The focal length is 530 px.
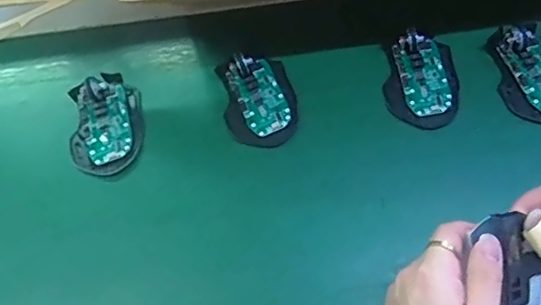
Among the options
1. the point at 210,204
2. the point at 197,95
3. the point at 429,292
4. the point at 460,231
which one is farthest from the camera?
the point at 197,95

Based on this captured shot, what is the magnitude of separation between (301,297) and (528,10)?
1.391ft

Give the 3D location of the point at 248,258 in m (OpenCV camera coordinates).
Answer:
(-0.018, 0.095, 0.504)

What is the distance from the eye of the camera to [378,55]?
55.7cm

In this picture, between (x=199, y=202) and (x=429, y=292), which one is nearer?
(x=429, y=292)

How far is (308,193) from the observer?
0.520m

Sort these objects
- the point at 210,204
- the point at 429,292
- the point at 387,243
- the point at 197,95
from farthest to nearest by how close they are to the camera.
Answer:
the point at 197,95 > the point at 210,204 > the point at 387,243 > the point at 429,292

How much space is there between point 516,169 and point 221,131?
29.6 cm

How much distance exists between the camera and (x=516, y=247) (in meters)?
0.370

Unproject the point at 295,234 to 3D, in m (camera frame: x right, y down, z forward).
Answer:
(0.025, 0.075, 0.504)

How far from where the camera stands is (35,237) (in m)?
0.555

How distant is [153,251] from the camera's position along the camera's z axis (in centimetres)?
52.6

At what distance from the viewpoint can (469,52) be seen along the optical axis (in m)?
0.530

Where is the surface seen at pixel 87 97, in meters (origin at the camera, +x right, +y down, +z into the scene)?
(-0.192, -0.060, 0.589)

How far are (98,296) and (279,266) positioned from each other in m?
0.168

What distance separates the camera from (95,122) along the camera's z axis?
0.584 meters

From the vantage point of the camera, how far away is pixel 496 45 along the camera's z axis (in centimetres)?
52.1

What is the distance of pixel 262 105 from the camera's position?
0.552m

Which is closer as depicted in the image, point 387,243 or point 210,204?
point 387,243

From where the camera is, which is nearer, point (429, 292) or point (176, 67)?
point (429, 292)

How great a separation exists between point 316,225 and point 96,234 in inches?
8.37

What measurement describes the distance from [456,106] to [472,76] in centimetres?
3.9

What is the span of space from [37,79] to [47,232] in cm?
17.8
